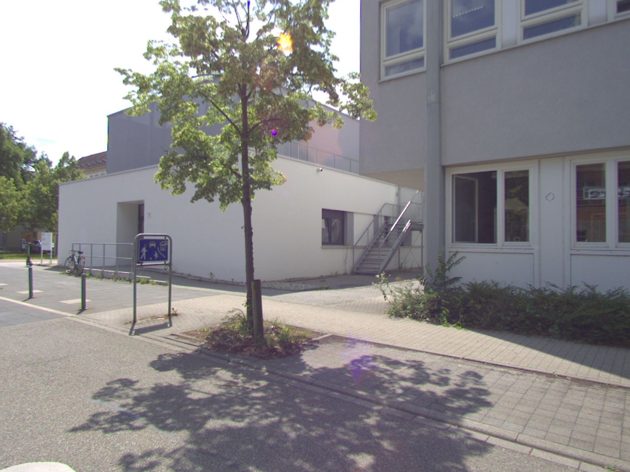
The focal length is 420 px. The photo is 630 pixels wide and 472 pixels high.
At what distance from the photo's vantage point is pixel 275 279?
48.7ft

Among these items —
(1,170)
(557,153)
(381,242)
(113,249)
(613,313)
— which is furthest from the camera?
(1,170)

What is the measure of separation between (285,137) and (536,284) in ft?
15.7

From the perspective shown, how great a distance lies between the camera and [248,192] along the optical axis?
6609 mm

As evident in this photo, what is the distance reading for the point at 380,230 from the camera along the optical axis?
68.4ft

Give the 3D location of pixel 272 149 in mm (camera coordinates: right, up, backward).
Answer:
(-695, 1368, -6814)

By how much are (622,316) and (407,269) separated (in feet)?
50.7

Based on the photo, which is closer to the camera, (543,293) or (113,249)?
(543,293)

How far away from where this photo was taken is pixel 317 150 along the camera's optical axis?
2069cm

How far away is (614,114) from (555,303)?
3.66m

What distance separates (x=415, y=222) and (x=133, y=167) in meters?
14.6

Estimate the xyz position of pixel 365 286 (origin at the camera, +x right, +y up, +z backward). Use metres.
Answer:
(1.75, -1.70, -15.00)

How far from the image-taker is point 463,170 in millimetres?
9749

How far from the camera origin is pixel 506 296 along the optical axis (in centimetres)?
770

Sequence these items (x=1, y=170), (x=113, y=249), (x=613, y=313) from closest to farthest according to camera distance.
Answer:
(x=613, y=313) → (x=113, y=249) → (x=1, y=170)

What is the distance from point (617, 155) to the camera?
26.6 feet

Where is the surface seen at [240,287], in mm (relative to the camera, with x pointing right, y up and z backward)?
(-2367, -1556, -13276)

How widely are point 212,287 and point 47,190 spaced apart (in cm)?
3252

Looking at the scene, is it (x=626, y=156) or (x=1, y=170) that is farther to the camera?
(x=1, y=170)

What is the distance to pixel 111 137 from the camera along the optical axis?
22239 millimetres

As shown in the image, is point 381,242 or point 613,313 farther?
point 381,242

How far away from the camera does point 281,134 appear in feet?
19.2

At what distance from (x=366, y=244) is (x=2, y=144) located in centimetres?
4521
